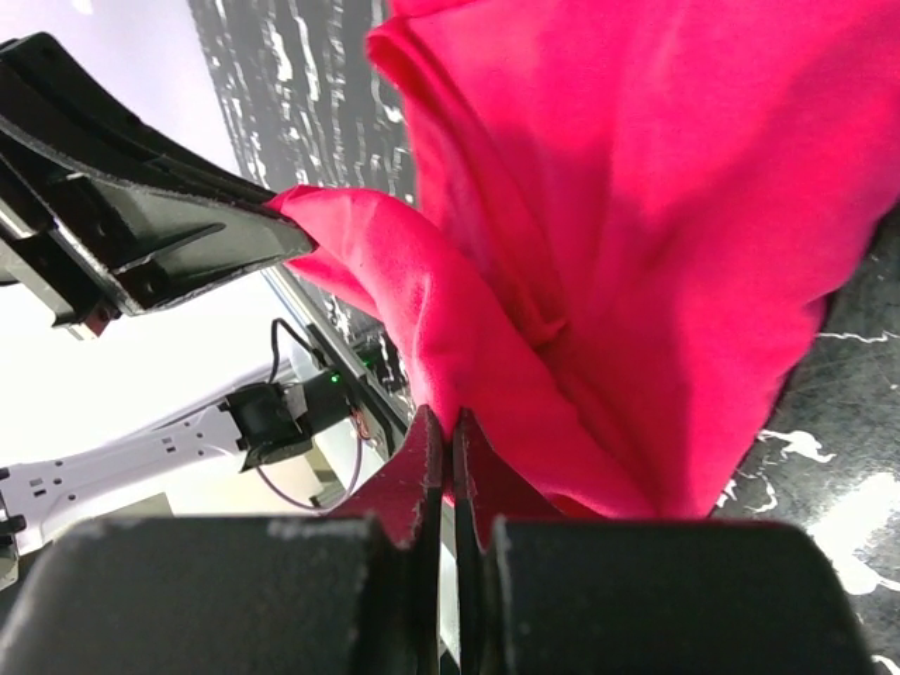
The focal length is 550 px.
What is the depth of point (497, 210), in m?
0.222
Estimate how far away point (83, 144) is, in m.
0.197
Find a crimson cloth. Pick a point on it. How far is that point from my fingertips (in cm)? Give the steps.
Where the fingertips would meet: at (449, 415), depth ≈ 14.9 cm
Crimson cloth: at (657, 176), depth ≈ 15.9 cm
Ahead = object depth − fingertip depth = 15.9 − 14.9 = 1.0 cm
Right of the fingertips ≈ 6.0 cm
Down from the fingertips ≈ -6.8 cm
Straight-line distance = √(ahead² + right² + down²) = √(1.0² + 6.0² + (-6.8)²) = 9.1 cm
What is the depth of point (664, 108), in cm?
14.9
